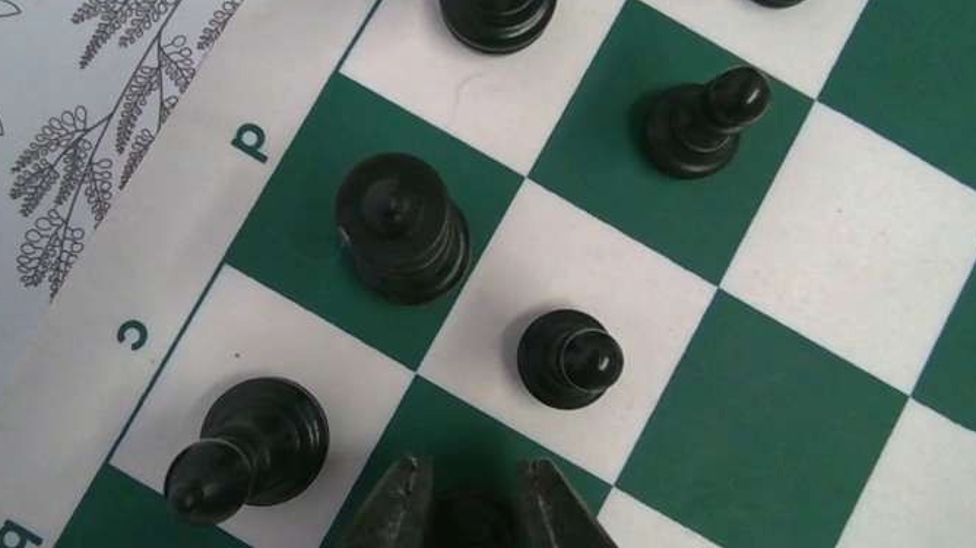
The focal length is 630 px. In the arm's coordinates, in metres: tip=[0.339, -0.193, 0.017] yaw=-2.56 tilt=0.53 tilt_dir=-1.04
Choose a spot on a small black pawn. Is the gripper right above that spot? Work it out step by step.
Small black pawn: at (702, 114)
Where the gripper would land: (473, 493)
Error right in the image: about 0.035 m
Error up in the image: about 0.056 m
Image right, in the arm's axes = (cos(yaw), sin(yaw)) = (cos(-2.56), sin(-2.56)) = (-0.836, -0.549)
Image up, in the arm's axes = (-sin(yaw), cos(yaw)) = (0.549, -0.836)
Move = error right * image right + error up * image up = 0.035 * (-0.836, -0.549) + 0.056 * (0.549, -0.836) = (0.001, -0.066) m
Target = tip + move = (0.339, -0.193) + (0.001, -0.066) = (0.340, -0.259) m
Distance to move = sqrt(0.001^2 + (-0.066)^2) = 0.066 m
Lined up (within 0.02 m)? 0.066 >= 0.02, so no
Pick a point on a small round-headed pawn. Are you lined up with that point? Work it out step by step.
Small round-headed pawn: at (569, 347)
Where the gripper would land: (473, 493)
Error right in the image: about 0.012 m
Error up in the image: about 0.022 m
Image right, in the arm's axes = (cos(yaw), sin(yaw)) = (cos(-2.56), sin(-2.56)) = (-0.836, -0.549)
Image up, in the arm's axes = (-sin(yaw), cos(yaw)) = (0.549, -0.836)
Move = error right * image right + error up * image up = 0.012 * (-0.836, -0.549) + 0.022 * (0.549, -0.836) = (0.002, -0.025) m
Target = tip + move = (0.339, -0.193) + (0.002, -0.025) = (0.341, -0.218) m
Distance to move = sqrt(0.002^2 + (-0.025)^2) = 0.025 m
Lined up (within 0.02 m)? 0.025 >= 0.02, so no
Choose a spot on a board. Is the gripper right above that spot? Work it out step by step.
Board: at (817, 461)
Where the gripper would land: (473, 493)
Error right in the image: about 0.057 m
Error up in the image: about 0.002 m
Image right, in the arm's axes = (cos(yaw), sin(yaw)) = (cos(-2.56), sin(-2.56)) = (-0.836, -0.549)
Image up, in the arm's axes = (-sin(yaw), cos(yaw)) = (0.549, -0.836)
Move = error right * image right + error up * image up = 0.057 * (-0.836, -0.549) + 0.002 * (0.549, -0.836) = (-0.047, -0.033) m
Target = tip + move = (0.339, -0.193) + (-0.047, -0.033) = (0.292, -0.226) m
Distance to move = sqrt((-0.047)^2 + (-0.033)^2) = 0.057 m
Lined up (within 0.02 m)? 0.057 >= 0.02, so no
